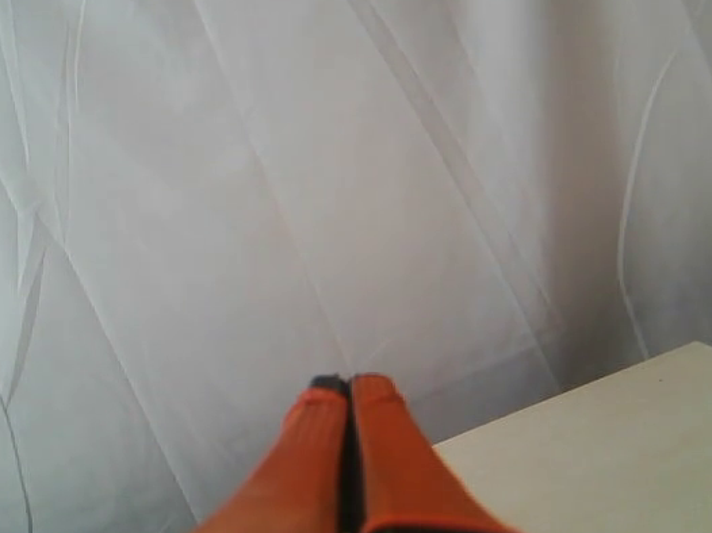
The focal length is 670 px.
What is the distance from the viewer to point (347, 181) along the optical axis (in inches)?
29.70

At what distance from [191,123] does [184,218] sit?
0.106 m

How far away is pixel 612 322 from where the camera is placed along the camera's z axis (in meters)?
0.799

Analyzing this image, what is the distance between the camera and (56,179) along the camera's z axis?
744mm

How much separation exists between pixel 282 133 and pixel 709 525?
21.11 inches

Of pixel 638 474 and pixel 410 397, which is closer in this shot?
pixel 638 474

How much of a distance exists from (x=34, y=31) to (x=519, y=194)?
562 mm

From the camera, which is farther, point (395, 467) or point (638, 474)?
point (638, 474)

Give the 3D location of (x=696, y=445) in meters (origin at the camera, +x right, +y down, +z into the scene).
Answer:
(0.269, 0.142, 0.538)

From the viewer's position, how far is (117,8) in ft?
2.342

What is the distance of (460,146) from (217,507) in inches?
20.41

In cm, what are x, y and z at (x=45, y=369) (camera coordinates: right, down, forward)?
(-36.0, 12.0, 78.1)

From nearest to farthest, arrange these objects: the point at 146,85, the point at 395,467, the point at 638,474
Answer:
the point at 395,467, the point at 638,474, the point at 146,85

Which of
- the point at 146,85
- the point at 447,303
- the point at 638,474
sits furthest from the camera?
the point at 447,303

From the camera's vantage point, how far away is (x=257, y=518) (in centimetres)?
7.3

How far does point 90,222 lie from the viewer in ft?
2.471

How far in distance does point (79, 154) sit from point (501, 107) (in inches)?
18.65

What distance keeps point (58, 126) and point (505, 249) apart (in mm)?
520

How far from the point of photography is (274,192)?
0.754 m

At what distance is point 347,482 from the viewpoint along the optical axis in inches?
3.97

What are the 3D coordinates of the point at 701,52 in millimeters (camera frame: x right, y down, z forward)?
(385, -239, 745)

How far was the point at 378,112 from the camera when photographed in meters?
0.742

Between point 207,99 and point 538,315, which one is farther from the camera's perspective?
point 538,315
